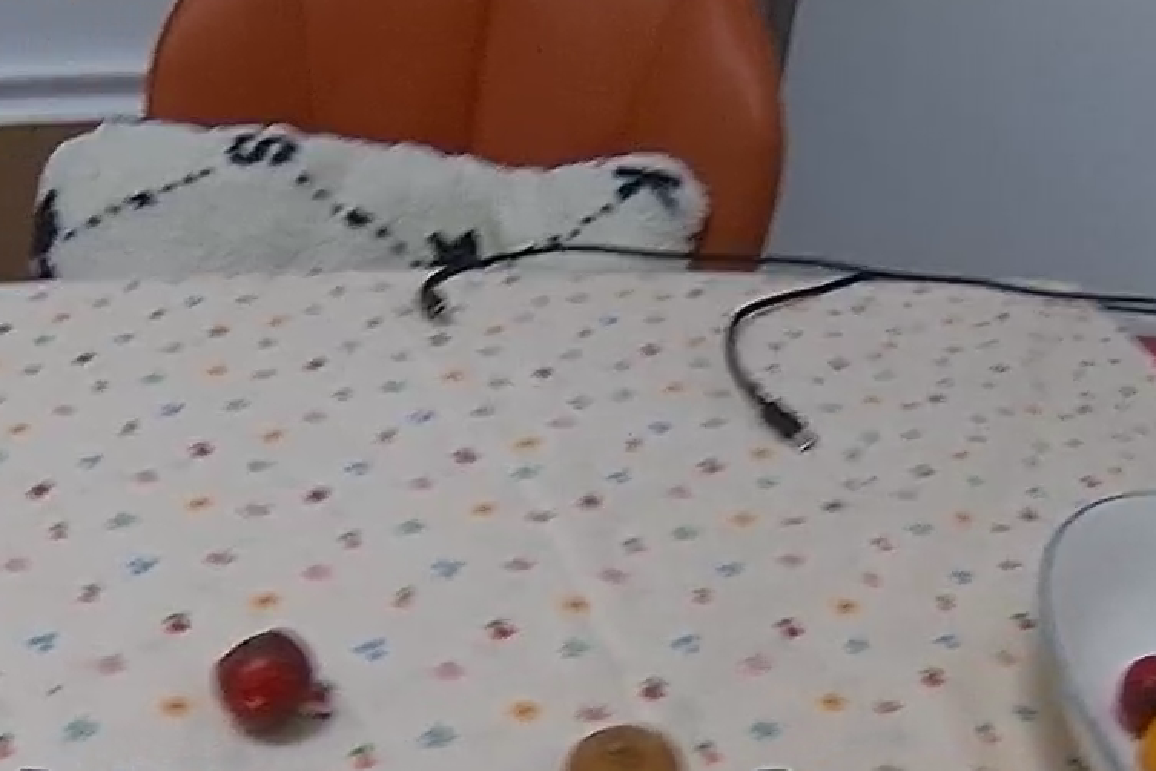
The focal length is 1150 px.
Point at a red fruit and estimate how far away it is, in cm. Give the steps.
Location: (263, 678)
Edges: (226, 710), (308, 654)
Apparent span = √((308 - 226)² + (710 - 654)²) = 99 px
Real span ≈ 2.4 cm
Distance from the camera = focal length × real span / apparent span = 1150 × 2.4 / 99 = 27.9 cm
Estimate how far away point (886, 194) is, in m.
1.514
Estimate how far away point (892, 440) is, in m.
0.433
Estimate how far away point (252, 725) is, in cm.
27.4
